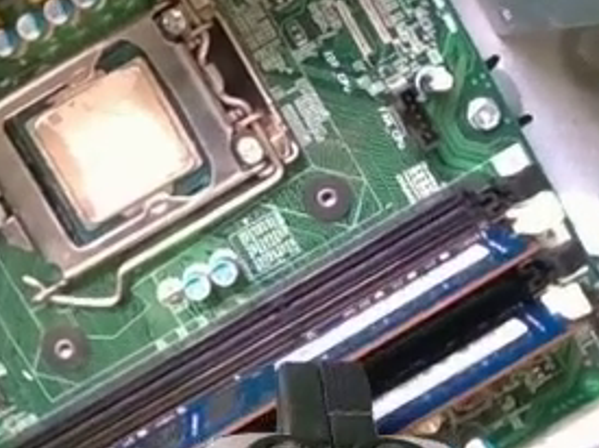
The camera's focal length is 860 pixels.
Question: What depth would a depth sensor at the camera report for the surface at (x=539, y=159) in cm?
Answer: Approx. 22.6 centimeters

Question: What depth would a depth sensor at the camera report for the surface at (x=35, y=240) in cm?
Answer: Approx. 20.4 centimeters

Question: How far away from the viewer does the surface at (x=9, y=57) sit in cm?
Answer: Approx. 20.0 centimeters

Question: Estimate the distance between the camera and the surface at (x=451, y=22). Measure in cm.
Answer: Approx. 20.9 centimeters

